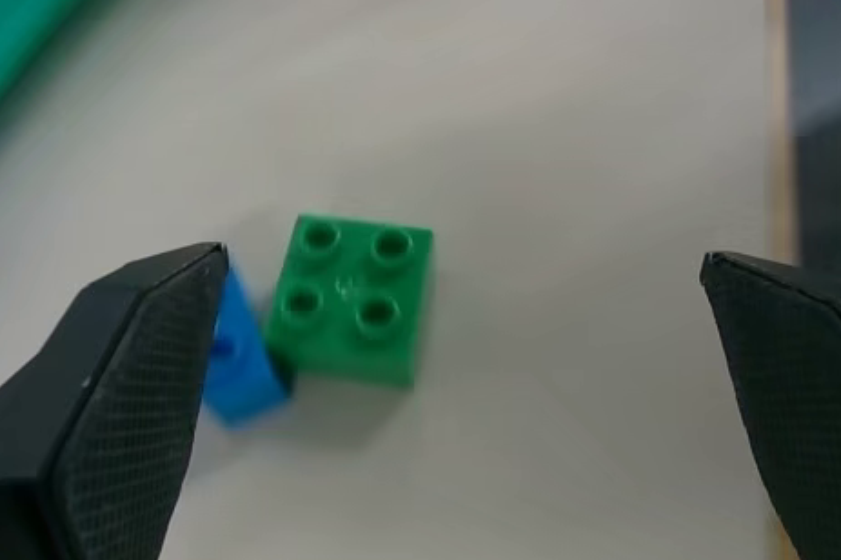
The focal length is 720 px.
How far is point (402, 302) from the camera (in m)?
0.158
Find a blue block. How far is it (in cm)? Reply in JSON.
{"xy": [242, 386], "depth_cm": 15.0}
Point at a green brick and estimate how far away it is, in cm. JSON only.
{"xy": [355, 277], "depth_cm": 16.3}
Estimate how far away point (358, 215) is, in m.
0.181
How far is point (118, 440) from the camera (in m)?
0.066
